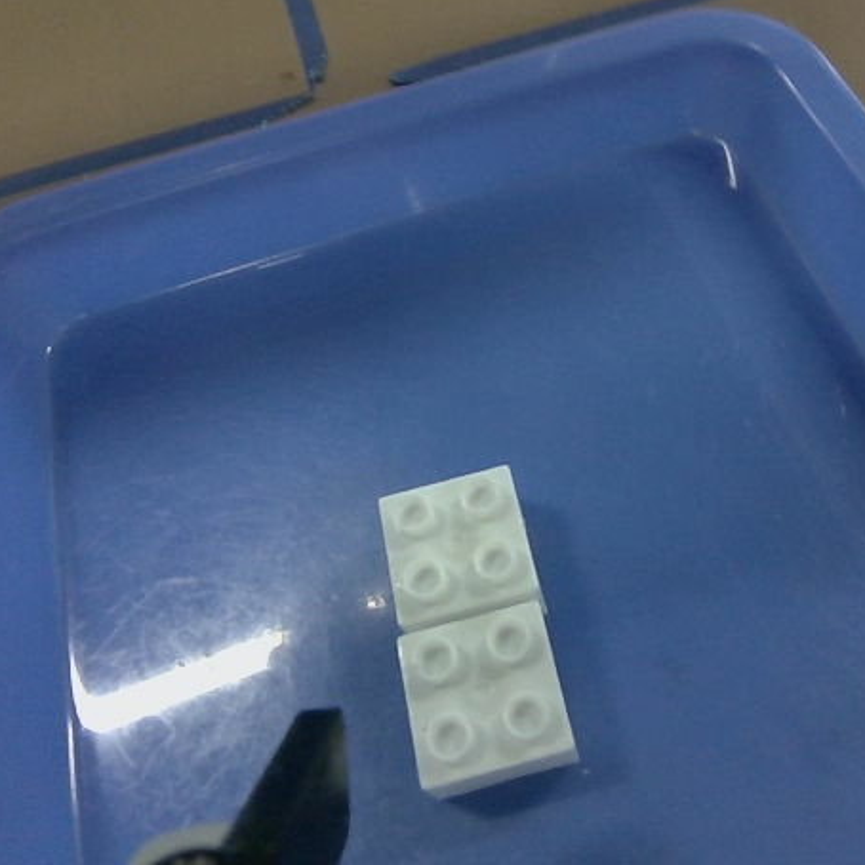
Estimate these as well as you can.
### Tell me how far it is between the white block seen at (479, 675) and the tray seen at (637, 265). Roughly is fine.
13 centimeters.

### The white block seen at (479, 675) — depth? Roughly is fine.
19 centimeters.

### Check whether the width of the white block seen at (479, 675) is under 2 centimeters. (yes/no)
No.

